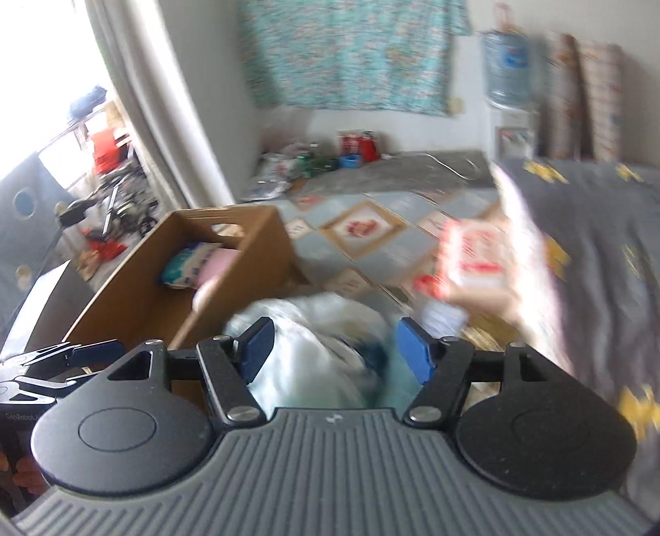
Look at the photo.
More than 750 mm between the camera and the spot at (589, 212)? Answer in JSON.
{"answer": false}

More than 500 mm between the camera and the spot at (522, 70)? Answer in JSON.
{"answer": true}

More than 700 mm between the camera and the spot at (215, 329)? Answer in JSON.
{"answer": false}

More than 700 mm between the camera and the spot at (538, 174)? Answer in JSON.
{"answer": false}

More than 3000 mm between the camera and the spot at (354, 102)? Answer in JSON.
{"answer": false}

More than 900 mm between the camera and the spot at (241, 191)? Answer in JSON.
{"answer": true}

